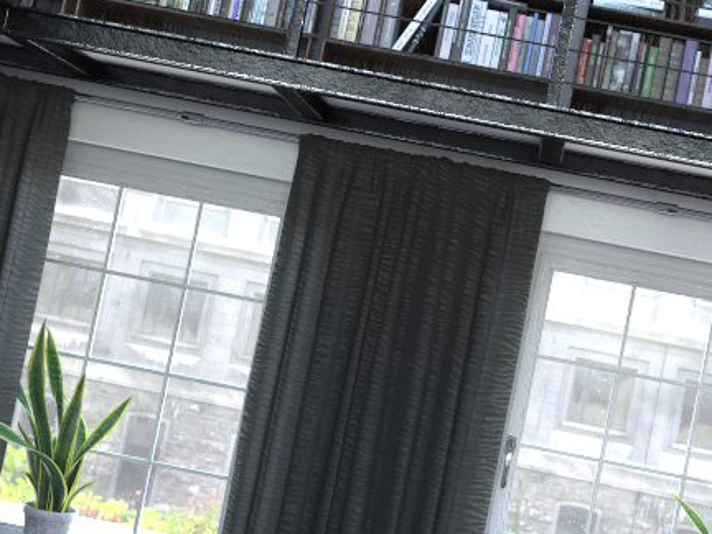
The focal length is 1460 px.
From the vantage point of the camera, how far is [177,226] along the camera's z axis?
571cm

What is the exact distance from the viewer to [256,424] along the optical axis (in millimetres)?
5406

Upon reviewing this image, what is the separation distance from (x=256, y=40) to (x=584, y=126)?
1.56 meters

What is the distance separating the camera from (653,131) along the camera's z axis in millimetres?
4453

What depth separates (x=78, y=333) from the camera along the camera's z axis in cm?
574

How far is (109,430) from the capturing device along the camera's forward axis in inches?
218

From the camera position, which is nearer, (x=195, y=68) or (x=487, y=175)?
(x=195, y=68)

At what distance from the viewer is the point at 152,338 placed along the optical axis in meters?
5.70

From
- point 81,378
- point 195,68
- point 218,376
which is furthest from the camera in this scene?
point 218,376

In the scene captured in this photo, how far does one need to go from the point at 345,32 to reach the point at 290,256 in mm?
843

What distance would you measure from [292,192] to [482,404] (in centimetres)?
105

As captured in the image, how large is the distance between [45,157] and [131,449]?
3.79 ft

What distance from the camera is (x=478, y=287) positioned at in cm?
534

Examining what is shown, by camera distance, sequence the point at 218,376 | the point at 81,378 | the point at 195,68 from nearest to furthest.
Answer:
the point at 195,68 → the point at 81,378 → the point at 218,376

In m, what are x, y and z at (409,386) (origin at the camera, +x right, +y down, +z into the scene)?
(0.20, 0.43, 5.30)

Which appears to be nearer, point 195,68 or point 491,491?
point 195,68

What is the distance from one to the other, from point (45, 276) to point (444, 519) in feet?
5.94

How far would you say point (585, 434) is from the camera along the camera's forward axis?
18.0ft

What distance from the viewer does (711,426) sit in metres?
5.44

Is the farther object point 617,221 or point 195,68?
point 617,221

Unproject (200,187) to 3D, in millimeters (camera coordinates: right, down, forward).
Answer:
(-594, -308, 5680)

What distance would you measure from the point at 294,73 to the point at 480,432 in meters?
1.53

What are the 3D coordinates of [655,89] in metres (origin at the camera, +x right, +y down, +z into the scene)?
(1.06, -0.63, 5.12)
